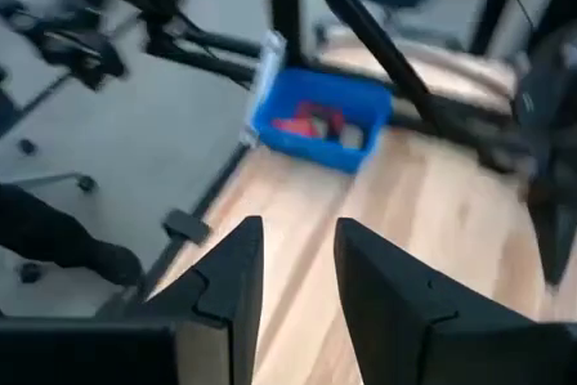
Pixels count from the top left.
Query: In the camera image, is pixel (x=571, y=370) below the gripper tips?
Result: Yes.
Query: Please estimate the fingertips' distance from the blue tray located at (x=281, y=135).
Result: About 41.9 centimetres straight-line.
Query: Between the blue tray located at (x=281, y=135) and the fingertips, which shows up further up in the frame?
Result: In the frame, the blue tray located at (x=281, y=135) appears further up.
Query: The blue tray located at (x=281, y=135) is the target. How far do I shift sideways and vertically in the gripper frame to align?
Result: You'd move 1.5 centimetres to the right and 9.8 centimetres down.
